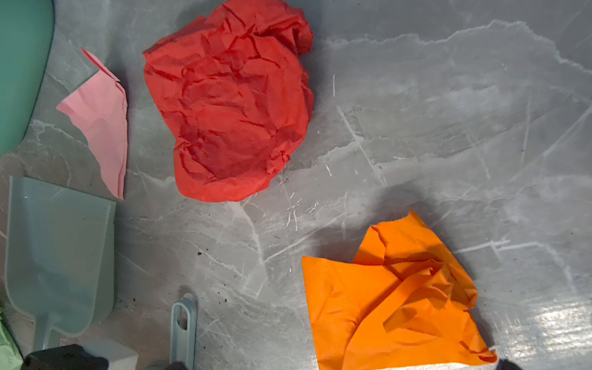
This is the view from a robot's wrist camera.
Is the spot at pixel (276, 0) less than 41 centimetres out from the lens? yep
what depth is the spot at pixel (577, 235) at
Measure in centimeters. The camera is 13.7 centimetres from the spot at pixel (577, 235).
Which is further off, the spot at pixel (247, 284) or the spot at pixel (231, 59)? The spot at pixel (247, 284), by depth.
please estimate depth for the spot at pixel (166, 119)
Measure in centimeters. Close to 20.2 centimetres.
Guess how far the spot at pixel (549, 200) is from the lens. Measure in centimeters. 14.1 centimetres, roughly.
how far between the spot at pixel (549, 200) and the spot at pixel (577, 235)
Measure in centimeters. Looks like 2.1 centimetres.
Based on this photo, what's the distance between the spot at pixel (255, 38) and the spot at pixel (247, 284) in centimeters? I get 15.6 centimetres.
